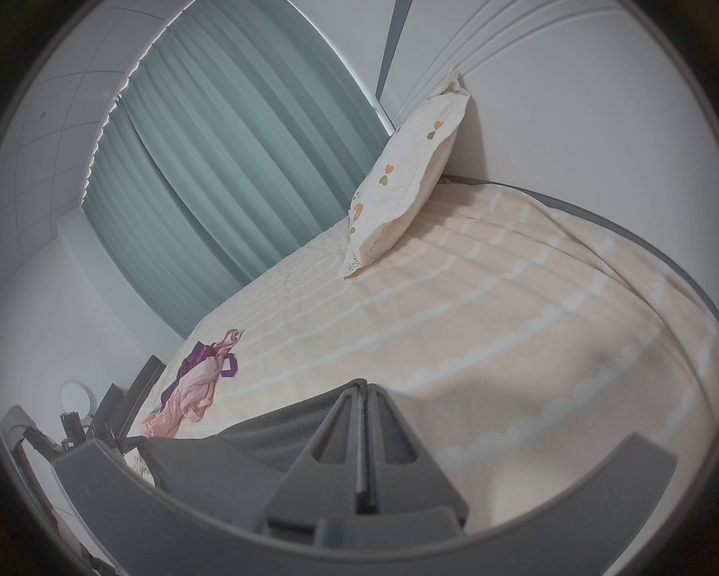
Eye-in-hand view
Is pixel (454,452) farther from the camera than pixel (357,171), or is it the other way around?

Farther: pixel (357,171)

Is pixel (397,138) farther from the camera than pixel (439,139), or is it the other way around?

Farther: pixel (397,138)

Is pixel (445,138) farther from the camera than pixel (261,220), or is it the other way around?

Farther: pixel (261,220)

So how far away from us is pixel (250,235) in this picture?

Approximately 1.333 m.

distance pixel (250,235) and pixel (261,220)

Looks like 0.156 m.

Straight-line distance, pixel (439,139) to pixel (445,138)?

Around 0.010 m, point to point.

